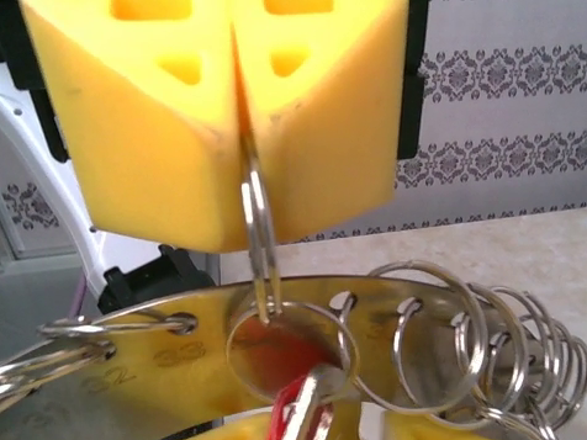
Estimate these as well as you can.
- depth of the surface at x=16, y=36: 4.5 inches
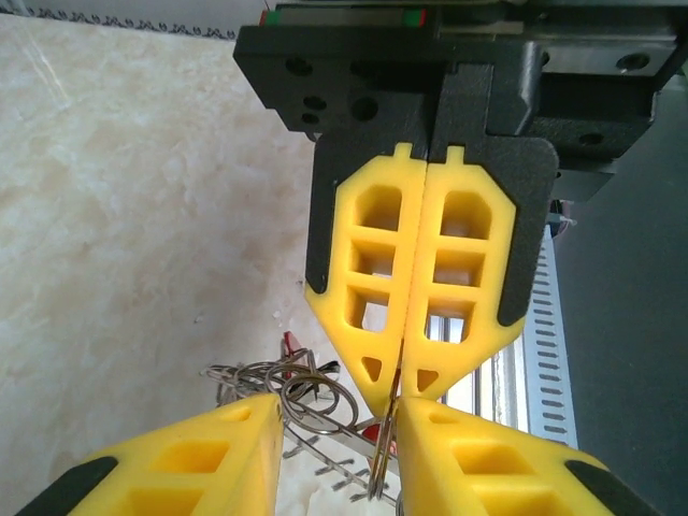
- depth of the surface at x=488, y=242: 3.6 inches
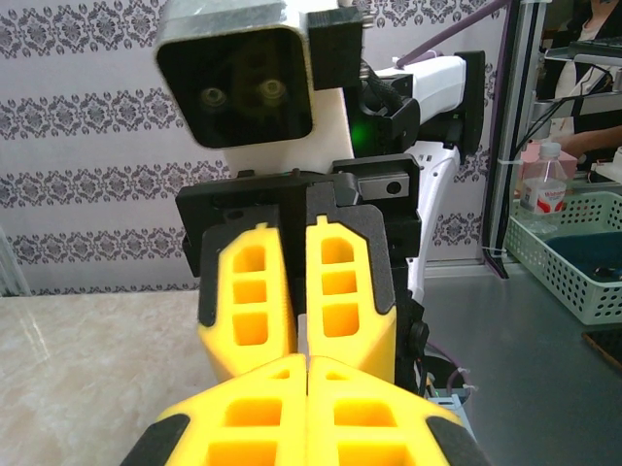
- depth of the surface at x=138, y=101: 26.4 inches
